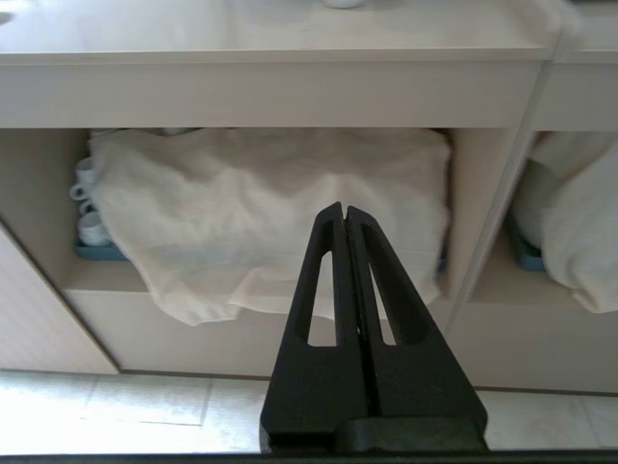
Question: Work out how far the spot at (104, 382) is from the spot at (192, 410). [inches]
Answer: 10.7 in

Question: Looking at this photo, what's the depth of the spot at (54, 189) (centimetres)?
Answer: 85.6 cm

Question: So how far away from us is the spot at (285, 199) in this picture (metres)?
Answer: 0.779 m

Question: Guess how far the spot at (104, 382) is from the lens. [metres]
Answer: 1.154 m

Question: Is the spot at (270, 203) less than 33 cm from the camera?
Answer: nope

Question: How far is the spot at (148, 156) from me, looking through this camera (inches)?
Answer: 33.5 in

